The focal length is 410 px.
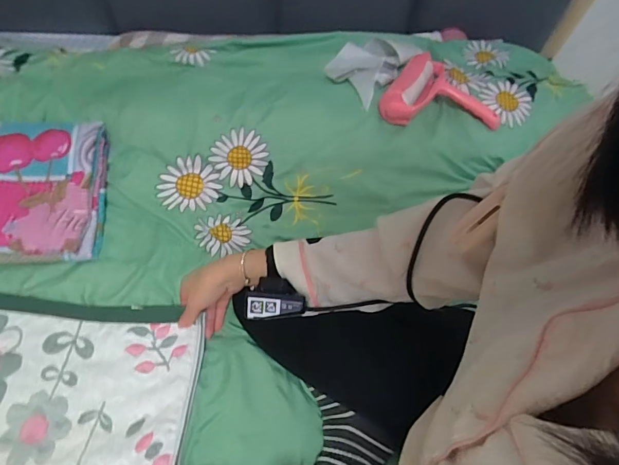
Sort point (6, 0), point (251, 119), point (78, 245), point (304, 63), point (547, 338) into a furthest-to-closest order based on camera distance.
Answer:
point (6, 0) > point (304, 63) > point (251, 119) > point (78, 245) > point (547, 338)

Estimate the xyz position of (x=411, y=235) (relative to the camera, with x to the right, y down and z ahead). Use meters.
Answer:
(0.099, 0.003, 0.396)

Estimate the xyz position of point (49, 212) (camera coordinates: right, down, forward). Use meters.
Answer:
(-0.393, -0.031, 0.615)

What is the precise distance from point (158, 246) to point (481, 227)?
1.614ft

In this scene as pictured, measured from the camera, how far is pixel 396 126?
0.71 meters

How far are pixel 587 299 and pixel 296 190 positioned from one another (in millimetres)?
505

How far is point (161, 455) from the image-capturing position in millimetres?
480

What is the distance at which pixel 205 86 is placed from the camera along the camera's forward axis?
2.355ft

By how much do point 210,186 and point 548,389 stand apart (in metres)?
0.58

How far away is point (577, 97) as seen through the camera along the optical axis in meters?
0.78

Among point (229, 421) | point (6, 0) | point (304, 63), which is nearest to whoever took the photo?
point (229, 421)

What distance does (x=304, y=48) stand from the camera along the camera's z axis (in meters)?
0.81

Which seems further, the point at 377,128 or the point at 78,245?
the point at 377,128

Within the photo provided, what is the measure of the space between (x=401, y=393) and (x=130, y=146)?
574mm

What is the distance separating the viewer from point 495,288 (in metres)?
0.32

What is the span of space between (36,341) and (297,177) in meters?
0.45

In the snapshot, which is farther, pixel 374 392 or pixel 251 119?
pixel 251 119

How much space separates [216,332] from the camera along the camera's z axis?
0.60 m

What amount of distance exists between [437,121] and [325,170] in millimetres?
230

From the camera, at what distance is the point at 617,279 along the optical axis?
22.5 centimetres

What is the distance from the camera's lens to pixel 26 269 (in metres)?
0.62

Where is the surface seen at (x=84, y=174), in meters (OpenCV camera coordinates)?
(-0.355, -0.092, 0.644)

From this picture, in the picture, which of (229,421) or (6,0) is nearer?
(229,421)
